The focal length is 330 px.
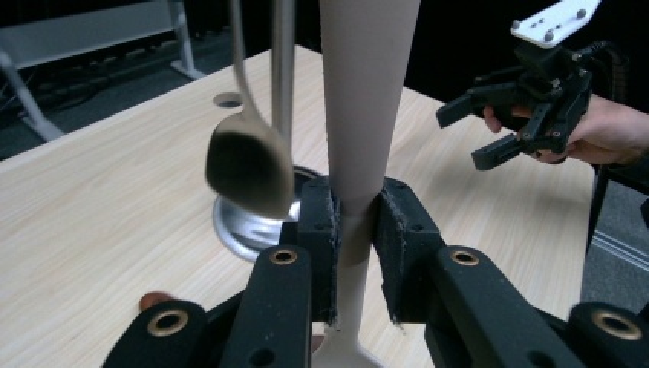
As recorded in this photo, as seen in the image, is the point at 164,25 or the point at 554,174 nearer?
the point at 554,174

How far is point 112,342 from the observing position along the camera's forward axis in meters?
0.261

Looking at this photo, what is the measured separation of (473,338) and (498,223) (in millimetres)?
391

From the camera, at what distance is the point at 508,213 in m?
0.410

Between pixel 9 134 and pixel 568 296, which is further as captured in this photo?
pixel 9 134

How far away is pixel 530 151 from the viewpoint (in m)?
0.297

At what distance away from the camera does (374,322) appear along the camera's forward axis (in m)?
0.296

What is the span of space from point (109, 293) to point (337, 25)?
32.1 centimetres

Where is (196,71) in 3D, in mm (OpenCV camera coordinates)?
(-709, -625, 1836)

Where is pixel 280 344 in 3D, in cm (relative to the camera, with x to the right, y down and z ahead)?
(-0.7, 2.4, 4.9)

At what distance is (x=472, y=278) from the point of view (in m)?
0.063

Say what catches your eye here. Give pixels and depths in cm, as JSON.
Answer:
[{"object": "handle", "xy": [355, 230], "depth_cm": 10.1}]

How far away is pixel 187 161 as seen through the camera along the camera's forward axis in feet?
1.371

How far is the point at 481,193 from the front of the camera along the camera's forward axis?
43.0cm

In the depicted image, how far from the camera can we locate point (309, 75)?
607 millimetres

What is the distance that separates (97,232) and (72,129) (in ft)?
4.723

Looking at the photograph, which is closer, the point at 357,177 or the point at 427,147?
the point at 357,177

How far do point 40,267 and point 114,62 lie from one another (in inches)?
78.19
